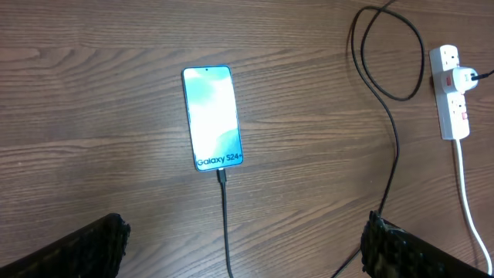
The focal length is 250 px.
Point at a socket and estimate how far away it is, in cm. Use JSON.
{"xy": [443, 55], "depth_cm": 53.6}
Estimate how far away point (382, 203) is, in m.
0.49
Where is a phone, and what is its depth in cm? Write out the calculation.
Pixel: (208, 82)
Edges: (205, 66), (220, 167)
Apparent size = √((220 - 205)² + (167 - 66)²) = 102 px
True size ≈ 15.6 cm
Distance from the camera = focal length · true size / apparent size = 250 · 15.6 / 102 = 38.2 cm
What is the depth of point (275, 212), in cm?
42.1
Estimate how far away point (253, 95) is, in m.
0.42
